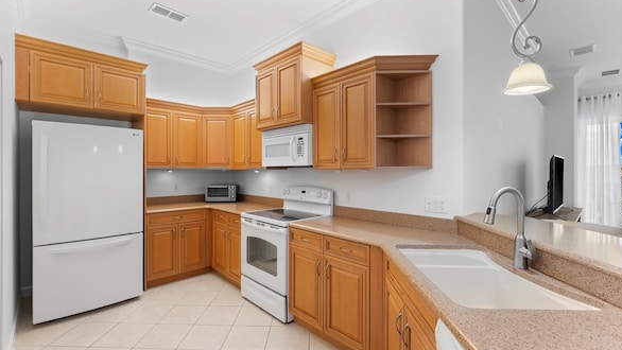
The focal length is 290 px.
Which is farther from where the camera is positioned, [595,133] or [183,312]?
[595,133]

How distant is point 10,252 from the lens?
227cm

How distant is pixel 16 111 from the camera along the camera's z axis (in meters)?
2.65

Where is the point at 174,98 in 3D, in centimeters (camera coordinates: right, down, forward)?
(-194, -109, 409)

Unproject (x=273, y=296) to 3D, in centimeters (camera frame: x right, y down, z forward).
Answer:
(-36, 115, 273)

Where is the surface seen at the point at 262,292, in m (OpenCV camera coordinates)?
(-0.48, 1.16, 2.86)

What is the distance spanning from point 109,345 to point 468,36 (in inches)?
146

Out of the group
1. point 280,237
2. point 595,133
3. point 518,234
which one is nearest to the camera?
point 518,234

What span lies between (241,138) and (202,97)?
106 cm

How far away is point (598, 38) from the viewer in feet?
11.7

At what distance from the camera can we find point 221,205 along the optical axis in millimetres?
3942

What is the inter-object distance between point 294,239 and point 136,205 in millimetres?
1755

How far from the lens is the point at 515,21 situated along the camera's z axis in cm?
296

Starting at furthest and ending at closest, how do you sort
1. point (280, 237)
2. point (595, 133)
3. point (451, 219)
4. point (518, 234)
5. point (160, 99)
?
point (595, 133)
point (160, 99)
point (280, 237)
point (451, 219)
point (518, 234)

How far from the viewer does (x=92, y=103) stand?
284cm

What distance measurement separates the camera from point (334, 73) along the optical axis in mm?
2586

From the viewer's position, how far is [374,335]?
1990 mm

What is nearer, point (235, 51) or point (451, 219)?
point (451, 219)

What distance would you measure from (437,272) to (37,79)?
3622 mm

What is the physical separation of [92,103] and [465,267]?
3502 mm

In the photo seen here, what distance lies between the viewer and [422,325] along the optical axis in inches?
49.3

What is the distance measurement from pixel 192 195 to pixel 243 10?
8.63 ft
